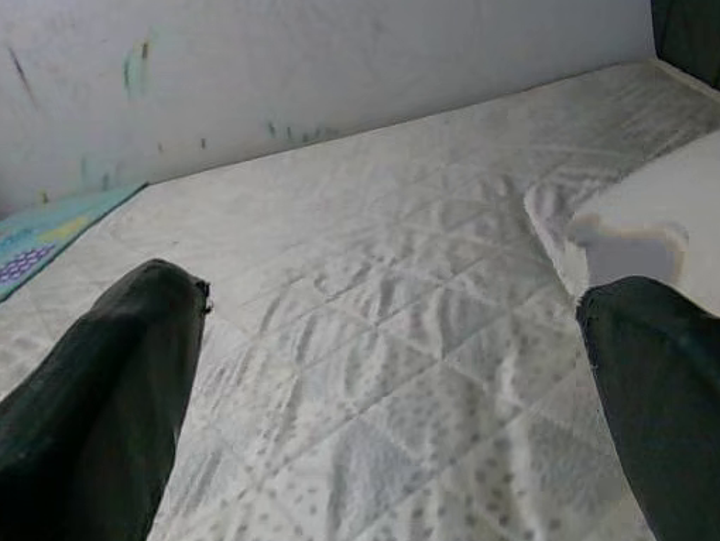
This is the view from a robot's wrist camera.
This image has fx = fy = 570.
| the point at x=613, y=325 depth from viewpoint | 9.1 centimeters |
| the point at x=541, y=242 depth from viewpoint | 67.4 centimeters |
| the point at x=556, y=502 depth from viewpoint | 38.3 centimeters |
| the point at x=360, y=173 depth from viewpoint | 106.4 centimeters |
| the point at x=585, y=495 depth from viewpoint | 38.2 centimeters |
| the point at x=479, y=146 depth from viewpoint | 100.7 centimeters |
